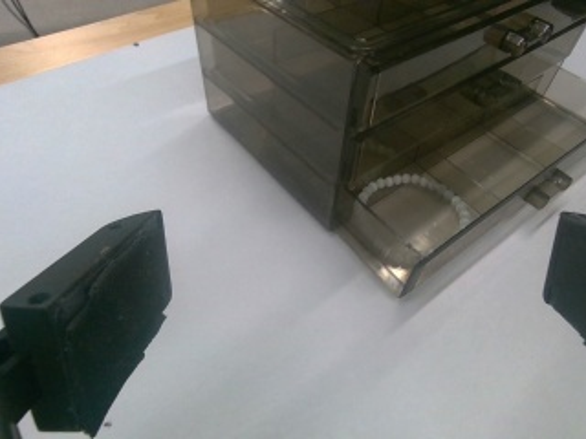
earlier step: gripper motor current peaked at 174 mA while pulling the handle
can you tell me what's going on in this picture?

a gripper is in front of a see-through plastic drawer unit on a table, with a lower drawer pulled open and some beads inside.

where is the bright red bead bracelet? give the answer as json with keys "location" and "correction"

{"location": "in the open drawer", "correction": "the bead bracelet is white, not bright red"}

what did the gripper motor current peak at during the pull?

it peaked at 174 mA.

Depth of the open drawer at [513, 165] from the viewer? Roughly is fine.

about 0.26 metres

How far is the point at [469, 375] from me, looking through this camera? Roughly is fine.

about 0.17 metres

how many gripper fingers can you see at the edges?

two

